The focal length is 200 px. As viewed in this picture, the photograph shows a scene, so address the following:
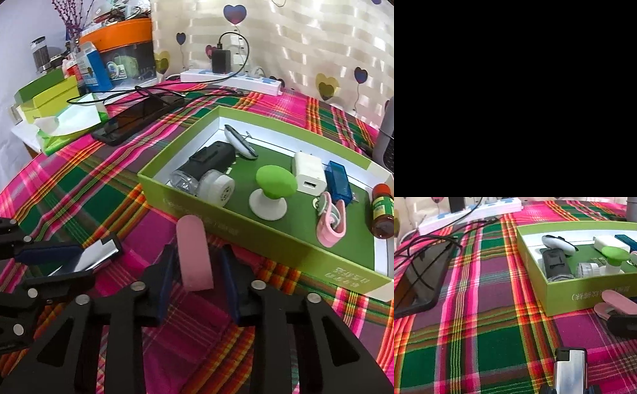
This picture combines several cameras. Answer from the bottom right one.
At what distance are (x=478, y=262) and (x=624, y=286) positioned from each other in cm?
18.3

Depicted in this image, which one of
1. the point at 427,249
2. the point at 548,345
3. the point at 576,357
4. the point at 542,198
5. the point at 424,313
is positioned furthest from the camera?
the point at 542,198

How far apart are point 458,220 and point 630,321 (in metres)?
0.437

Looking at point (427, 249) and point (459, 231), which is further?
point (459, 231)

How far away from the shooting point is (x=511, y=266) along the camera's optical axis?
244mm

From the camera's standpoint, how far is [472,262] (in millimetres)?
266

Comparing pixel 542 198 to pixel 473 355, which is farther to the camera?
pixel 542 198

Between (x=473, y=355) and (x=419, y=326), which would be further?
(x=419, y=326)

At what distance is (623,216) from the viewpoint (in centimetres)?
41.2

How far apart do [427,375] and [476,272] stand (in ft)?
0.451

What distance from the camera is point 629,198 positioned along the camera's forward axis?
325 mm

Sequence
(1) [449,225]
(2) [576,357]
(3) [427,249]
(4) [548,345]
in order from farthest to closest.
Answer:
1. (1) [449,225]
2. (3) [427,249]
3. (4) [548,345]
4. (2) [576,357]

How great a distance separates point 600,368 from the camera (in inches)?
4.87

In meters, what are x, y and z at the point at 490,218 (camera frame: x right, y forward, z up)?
(-0.065, 0.435, 0.178)

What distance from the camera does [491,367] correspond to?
0.138 metres

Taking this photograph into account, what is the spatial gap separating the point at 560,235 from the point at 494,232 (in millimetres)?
131

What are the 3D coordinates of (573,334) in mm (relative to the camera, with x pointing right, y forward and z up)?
(46, 151, -31)

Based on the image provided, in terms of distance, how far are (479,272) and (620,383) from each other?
197 mm

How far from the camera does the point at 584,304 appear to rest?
0.165 m

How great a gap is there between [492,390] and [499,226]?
31.9 cm

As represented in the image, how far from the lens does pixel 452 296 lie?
21.3cm

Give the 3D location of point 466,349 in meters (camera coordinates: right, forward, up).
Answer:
(-0.041, 0.154, -0.042)

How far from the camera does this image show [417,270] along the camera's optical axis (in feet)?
0.868
